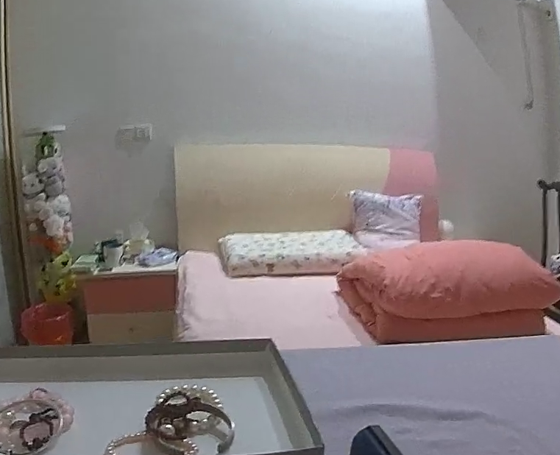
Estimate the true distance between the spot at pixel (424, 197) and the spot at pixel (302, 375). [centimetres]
Approximately 222.6 centimetres.

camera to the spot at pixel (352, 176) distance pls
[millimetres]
The camera is 2433 millimetres from the spot at pixel (352, 176).

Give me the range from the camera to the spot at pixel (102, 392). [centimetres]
Roughly 40.6 centimetres from the viewpoint.

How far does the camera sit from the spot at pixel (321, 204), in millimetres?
I'd estimate 2407 millimetres.

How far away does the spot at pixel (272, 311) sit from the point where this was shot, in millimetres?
About 1538 millimetres.

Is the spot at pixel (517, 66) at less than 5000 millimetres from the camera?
Yes.

